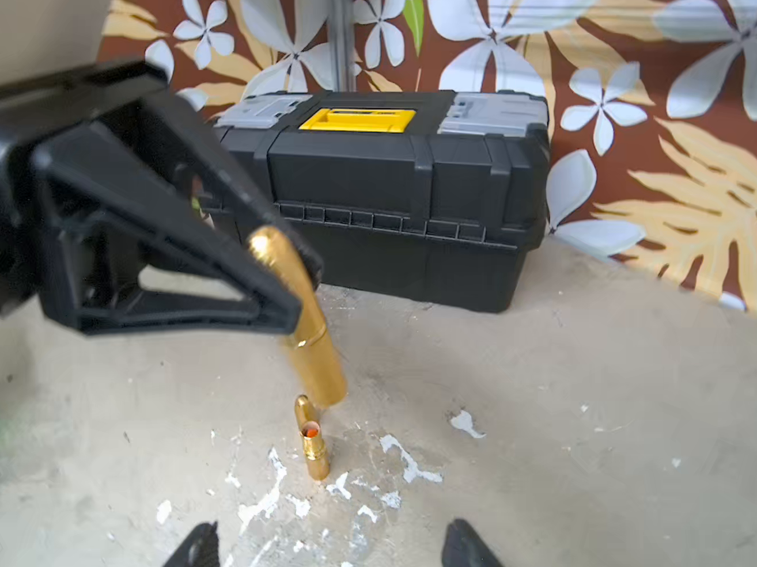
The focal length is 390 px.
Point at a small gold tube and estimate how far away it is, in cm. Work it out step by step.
Position in the image: (309, 345)
Endpoints: (266, 226), (331, 405)
Size in pixels = sqrt((331 - 266)^2 + (405 - 226)^2) = 190 px
Real size: about 7.1 cm
Distance = focal length * real size / size in pixels = 390 * 7.1 / 190 = 14.6 cm
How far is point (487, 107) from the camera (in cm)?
41.3
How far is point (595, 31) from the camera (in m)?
0.455
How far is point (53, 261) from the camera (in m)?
0.117
